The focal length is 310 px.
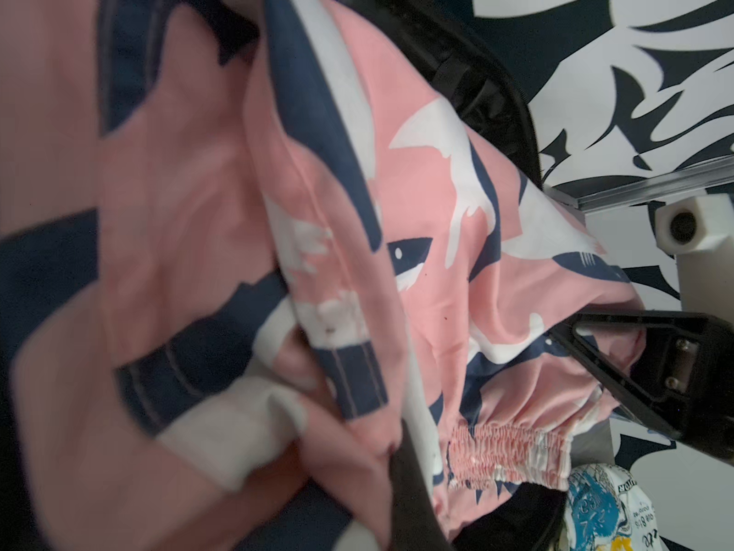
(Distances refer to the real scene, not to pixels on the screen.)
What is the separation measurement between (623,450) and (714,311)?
2.223 ft

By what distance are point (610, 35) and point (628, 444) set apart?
725 mm

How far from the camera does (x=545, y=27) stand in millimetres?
270

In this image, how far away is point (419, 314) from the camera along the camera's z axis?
0.14 metres

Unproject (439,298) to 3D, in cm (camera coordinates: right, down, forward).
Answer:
(3.5, 1.0, 14.6)

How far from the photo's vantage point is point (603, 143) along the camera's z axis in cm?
46.7

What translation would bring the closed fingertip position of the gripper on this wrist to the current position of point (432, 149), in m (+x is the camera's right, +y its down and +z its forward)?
(0.026, -0.097, 0.031)

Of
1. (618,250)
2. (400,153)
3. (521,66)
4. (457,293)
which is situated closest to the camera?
(400,153)

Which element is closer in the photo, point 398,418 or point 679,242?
point 398,418

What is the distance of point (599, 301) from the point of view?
17.5 cm

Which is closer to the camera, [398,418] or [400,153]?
[398,418]

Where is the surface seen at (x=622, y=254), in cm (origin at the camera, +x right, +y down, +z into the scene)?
(55.6, -4.3, 65.1)

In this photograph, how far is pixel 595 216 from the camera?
0.69 m

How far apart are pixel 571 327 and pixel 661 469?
2.318ft

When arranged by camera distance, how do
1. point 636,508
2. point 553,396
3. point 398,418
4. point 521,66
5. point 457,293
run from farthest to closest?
point 636,508 → point 521,66 → point 553,396 → point 457,293 → point 398,418

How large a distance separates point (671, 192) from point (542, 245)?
2.154ft

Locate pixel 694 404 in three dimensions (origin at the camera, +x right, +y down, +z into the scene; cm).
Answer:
(15.8, 5.8, 14.6)

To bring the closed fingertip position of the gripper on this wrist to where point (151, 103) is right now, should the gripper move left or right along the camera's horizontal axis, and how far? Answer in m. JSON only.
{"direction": "left", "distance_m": 0.057}

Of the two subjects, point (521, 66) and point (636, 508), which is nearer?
point (521, 66)

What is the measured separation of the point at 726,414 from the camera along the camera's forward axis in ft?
0.44

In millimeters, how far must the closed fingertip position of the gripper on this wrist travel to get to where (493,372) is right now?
121

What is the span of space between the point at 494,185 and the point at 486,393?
0.390 feet

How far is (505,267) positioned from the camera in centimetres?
16.5

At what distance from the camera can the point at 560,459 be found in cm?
18.4

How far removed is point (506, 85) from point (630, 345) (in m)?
0.23

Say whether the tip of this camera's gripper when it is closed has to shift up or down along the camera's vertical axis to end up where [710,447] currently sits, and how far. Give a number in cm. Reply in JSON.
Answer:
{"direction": "down", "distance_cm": 2.5}

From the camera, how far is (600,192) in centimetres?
65.5
